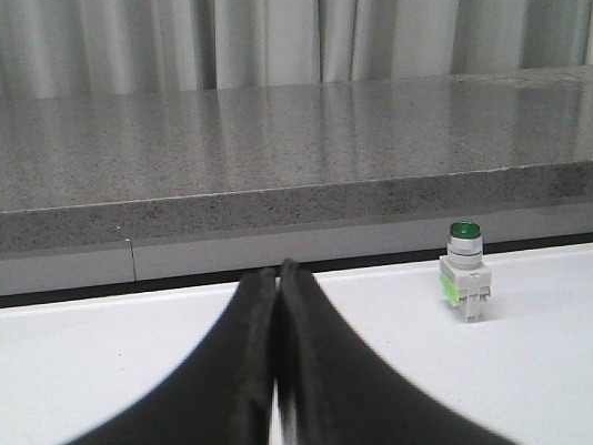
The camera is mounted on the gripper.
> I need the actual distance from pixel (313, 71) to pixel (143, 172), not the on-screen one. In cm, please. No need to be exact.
approximately 63 cm
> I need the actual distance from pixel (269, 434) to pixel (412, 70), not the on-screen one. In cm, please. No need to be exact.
approximately 120 cm
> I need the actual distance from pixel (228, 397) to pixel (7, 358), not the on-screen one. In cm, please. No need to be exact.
approximately 45 cm
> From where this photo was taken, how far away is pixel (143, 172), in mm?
approximately 577 mm
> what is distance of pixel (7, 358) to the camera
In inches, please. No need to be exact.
approximately 18 in
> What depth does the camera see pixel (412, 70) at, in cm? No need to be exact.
approximately 120 cm
